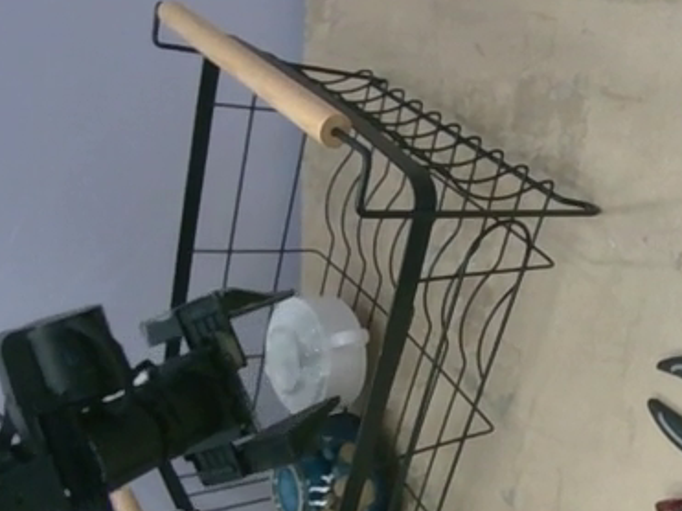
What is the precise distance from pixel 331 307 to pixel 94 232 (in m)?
0.241

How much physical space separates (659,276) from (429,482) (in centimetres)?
30.0

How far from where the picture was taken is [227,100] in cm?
83.3

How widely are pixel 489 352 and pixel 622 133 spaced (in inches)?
7.81

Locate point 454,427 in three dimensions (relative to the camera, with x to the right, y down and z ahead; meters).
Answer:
(0.093, 0.140, 0.637)

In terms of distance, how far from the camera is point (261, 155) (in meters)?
0.852

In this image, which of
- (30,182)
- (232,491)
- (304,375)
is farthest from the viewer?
(232,491)

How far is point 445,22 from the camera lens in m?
0.641

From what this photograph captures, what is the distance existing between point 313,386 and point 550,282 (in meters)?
0.245

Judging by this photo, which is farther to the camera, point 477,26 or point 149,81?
point 149,81

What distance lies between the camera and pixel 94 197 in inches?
30.70

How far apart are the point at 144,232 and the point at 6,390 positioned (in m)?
0.322

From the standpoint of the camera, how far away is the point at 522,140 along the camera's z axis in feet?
1.854

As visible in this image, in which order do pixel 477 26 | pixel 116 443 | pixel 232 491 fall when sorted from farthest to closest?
1. pixel 232 491
2. pixel 477 26
3. pixel 116 443

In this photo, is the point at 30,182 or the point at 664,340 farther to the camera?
the point at 30,182

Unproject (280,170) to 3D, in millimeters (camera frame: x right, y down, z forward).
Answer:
(-61, -88, 862)

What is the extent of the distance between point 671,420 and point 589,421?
0.074 meters

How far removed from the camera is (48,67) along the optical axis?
2.462 feet

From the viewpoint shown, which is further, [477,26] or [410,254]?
[477,26]

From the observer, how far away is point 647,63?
0.469 meters

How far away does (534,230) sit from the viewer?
1.823 feet

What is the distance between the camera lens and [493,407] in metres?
0.596

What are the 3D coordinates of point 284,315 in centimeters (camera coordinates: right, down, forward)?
(-5.0, 5.5, 73.2)
